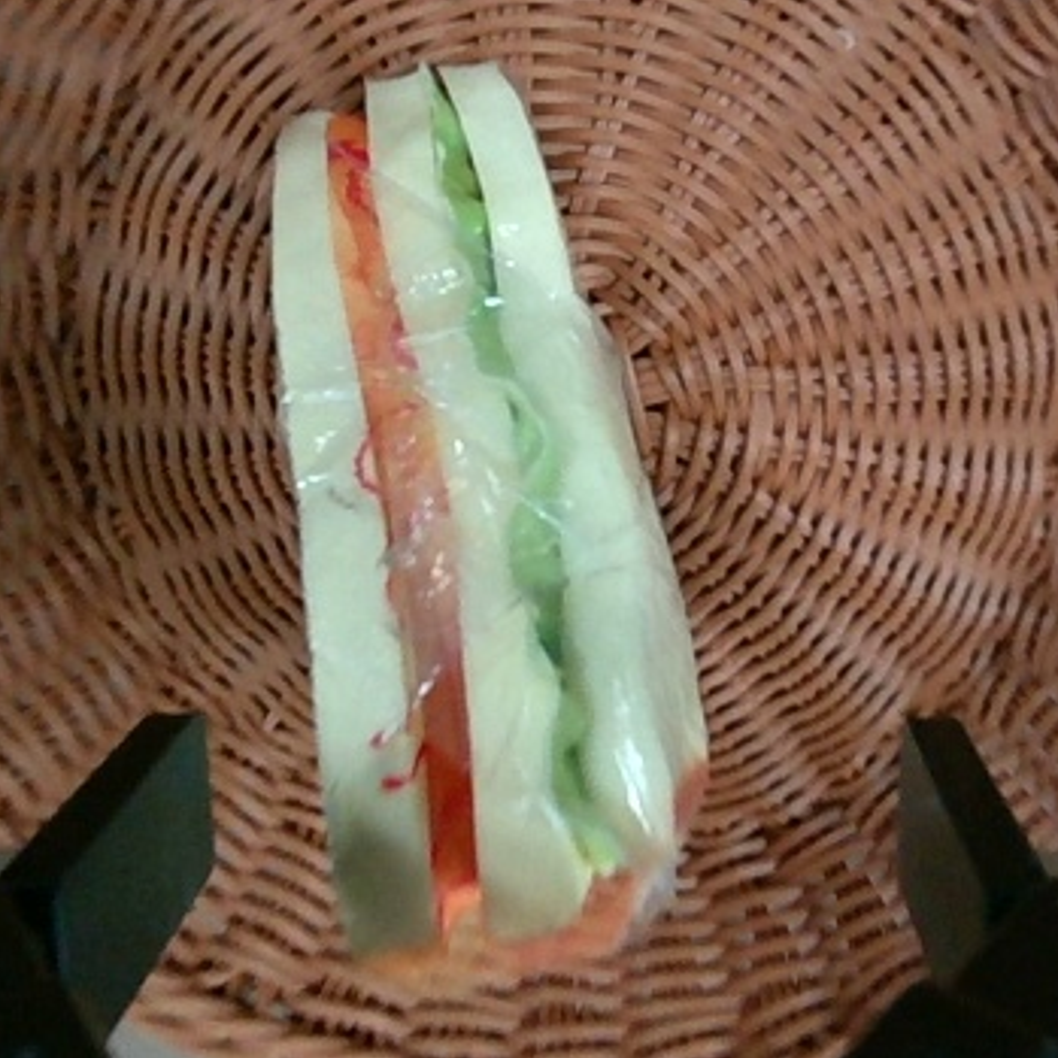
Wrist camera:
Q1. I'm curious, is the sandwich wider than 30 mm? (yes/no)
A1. Yes

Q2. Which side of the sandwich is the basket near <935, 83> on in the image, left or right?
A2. right

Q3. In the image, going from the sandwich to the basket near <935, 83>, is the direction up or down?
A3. up

